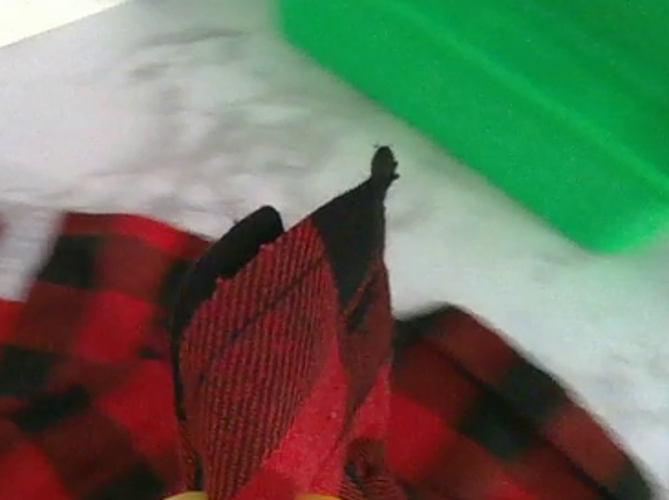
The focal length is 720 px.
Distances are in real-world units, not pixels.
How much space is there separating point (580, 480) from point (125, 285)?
255 mm

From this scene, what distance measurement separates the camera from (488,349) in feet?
1.290

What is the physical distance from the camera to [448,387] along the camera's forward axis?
1.254 feet

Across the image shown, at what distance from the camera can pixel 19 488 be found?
30.5cm

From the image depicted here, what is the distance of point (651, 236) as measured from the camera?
462mm

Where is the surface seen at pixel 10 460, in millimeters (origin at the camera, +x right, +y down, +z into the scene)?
(-150, 97, 309)

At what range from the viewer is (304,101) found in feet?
1.682

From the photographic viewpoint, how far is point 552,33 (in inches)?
24.48

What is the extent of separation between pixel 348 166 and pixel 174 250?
143 mm

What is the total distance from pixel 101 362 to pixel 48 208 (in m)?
0.111

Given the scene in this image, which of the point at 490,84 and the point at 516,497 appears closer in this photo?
the point at 516,497

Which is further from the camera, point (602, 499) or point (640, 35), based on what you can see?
point (640, 35)

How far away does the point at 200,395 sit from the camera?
0.084 metres

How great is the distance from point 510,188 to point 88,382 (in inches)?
11.92

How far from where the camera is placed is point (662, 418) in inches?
17.07

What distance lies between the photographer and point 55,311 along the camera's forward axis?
36.3 centimetres

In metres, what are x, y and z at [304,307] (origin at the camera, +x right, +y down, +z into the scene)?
(-0.004, 0.007, 0.090)

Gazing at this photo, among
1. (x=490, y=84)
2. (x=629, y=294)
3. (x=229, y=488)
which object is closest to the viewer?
(x=229, y=488)

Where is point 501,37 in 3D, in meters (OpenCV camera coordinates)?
(0.131, -0.168, 0.604)

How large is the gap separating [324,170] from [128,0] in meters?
0.200

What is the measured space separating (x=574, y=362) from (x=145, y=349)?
254mm

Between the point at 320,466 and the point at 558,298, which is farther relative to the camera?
the point at 558,298

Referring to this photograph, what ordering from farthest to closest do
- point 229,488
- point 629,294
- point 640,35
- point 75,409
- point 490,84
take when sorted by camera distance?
point 640,35, point 629,294, point 490,84, point 75,409, point 229,488
